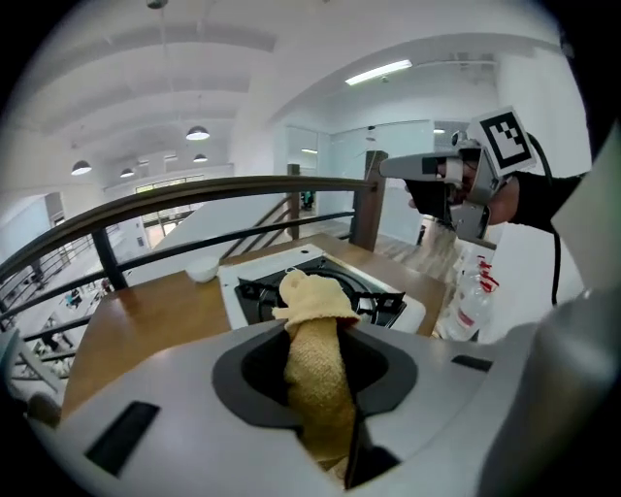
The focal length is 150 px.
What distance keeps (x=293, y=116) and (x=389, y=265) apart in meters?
3.767

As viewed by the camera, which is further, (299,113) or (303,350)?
(299,113)

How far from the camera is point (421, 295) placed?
1.080 ft

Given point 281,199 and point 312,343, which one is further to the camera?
point 281,199

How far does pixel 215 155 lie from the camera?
4482mm

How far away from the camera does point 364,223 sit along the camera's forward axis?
4.102 ft

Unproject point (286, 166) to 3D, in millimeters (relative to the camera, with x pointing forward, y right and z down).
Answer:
(3069, -551, -1844)

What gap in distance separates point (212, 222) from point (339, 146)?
3554 mm

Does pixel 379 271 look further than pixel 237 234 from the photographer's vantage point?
No

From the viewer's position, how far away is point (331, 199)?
3820 millimetres

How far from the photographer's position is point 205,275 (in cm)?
35.2

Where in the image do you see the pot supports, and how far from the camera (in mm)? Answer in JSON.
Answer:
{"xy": [386, 303], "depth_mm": 211}

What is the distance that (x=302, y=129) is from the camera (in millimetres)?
3030

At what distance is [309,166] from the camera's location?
3.597m

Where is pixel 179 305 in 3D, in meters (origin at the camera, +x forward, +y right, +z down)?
(0.281, -0.330, 0.147)

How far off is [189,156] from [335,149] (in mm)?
5123

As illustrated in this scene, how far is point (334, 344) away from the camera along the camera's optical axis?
3.15 inches

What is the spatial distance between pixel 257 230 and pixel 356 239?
0.845m
